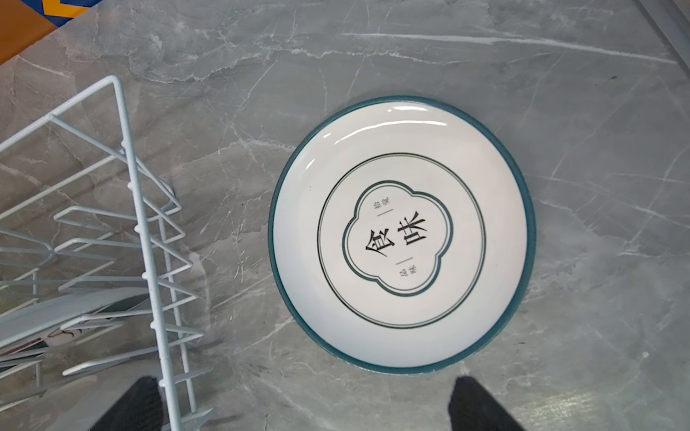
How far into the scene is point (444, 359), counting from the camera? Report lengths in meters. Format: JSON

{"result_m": 0.235}

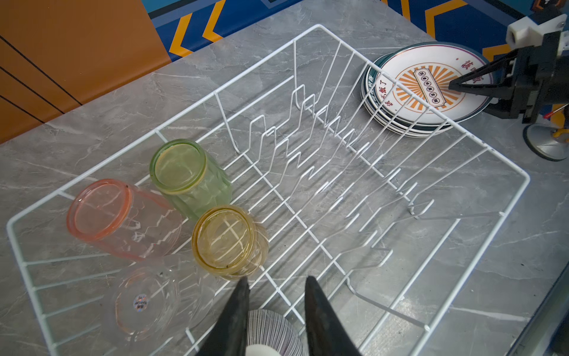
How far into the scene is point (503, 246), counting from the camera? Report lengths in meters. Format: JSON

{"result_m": 0.306}

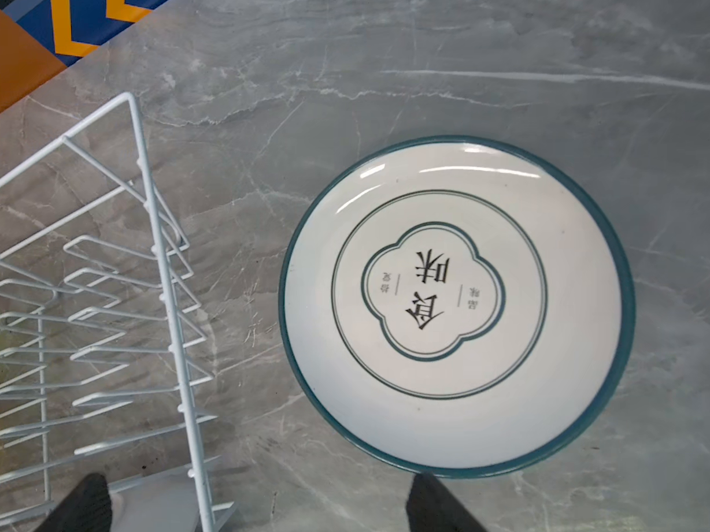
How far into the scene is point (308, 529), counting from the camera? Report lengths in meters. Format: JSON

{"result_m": 0.245}

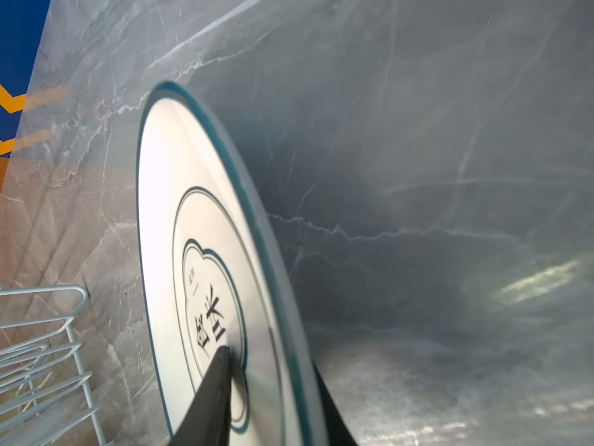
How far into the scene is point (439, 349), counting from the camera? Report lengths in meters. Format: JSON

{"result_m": 0.097}

